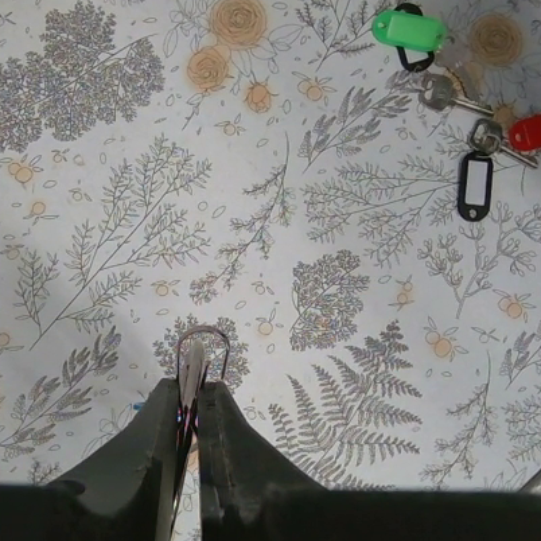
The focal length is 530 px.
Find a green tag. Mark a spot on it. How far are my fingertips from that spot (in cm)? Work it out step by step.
Where the fingertips would meet: at (185, 391), depth ≈ 14.9 cm
Green tag: at (405, 30), depth ≈ 35.3 cm
Forward = object depth − fingertip depth = 35.3 − 14.9 = 20.4 cm
Right of the fingertips ≈ 14.5 cm
Down from the fingertips ≈ -22.0 cm
Straight-line distance = √(forward² + right² + down²) = √(20.4² + 14.5² + (-22.0)²) = 33.3 cm
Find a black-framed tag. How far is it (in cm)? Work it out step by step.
Location: (478, 167)
Opposite edges: (473, 221), (477, 151)
Apparent size = √((477 − 473)² + (221 − 151)²) = 70 px
Real size ≈ 4.9 cm
Depth = focal length × real size ÷ apparent size = 530 × 4.9 ÷ 70 = 37.1 cm
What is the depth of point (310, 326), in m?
0.35
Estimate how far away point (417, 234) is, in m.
0.35
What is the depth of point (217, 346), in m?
0.34
